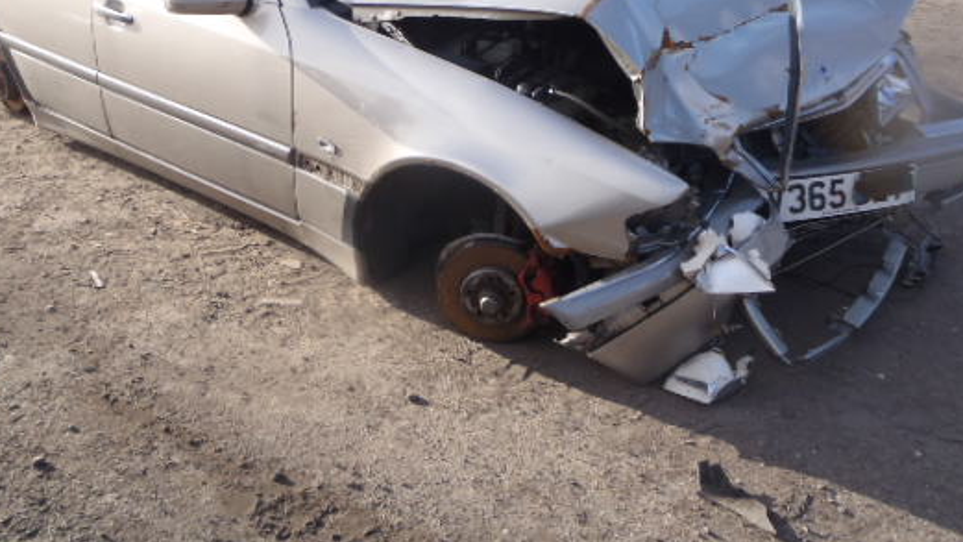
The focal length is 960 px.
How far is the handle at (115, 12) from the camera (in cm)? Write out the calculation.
Opposite edges: (97, 4), (134, 23)
Physical size ≈ 13.6 cm
Size in pixels = √((134 − 97)² + (23 − 4)²) = 42 px
Distance from the camera = focal length × physical size / size in pixels = 960 × 13.6 / 42 = 310.9 cm
